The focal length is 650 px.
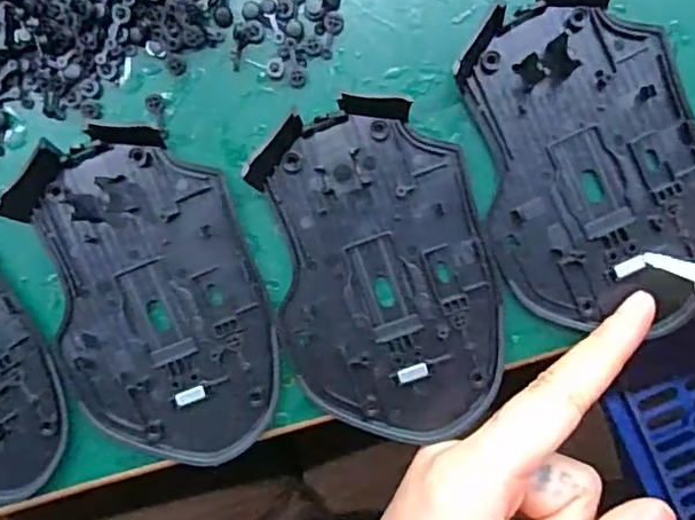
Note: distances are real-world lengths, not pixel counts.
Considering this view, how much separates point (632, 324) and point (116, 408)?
176mm

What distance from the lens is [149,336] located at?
22.4 cm

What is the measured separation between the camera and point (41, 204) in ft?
0.715

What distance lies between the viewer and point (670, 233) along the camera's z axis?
0.710 feet

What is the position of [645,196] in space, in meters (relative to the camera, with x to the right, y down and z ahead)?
(0.099, -0.021, 0.215)

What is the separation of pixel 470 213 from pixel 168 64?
0.366ft

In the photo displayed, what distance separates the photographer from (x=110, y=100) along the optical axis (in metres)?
0.218

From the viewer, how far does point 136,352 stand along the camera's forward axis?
0.224 meters

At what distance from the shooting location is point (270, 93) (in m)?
0.216

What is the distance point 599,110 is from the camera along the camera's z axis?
0.213 meters

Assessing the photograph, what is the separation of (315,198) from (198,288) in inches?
1.99

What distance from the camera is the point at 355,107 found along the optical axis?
20.7cm

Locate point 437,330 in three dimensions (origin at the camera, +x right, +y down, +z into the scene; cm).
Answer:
(3.1, 2.4, 22.1)

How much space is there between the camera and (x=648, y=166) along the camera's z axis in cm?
21.5

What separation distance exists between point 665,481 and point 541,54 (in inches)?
19.59

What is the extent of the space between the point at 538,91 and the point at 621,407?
447mm

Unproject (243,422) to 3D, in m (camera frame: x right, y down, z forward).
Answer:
(-0.037, 0.057, 0.227)

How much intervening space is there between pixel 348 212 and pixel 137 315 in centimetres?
8.1
